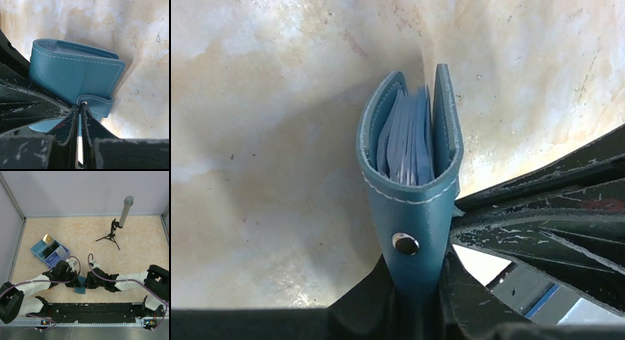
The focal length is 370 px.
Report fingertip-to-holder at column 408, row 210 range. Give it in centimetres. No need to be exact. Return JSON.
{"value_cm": 7}
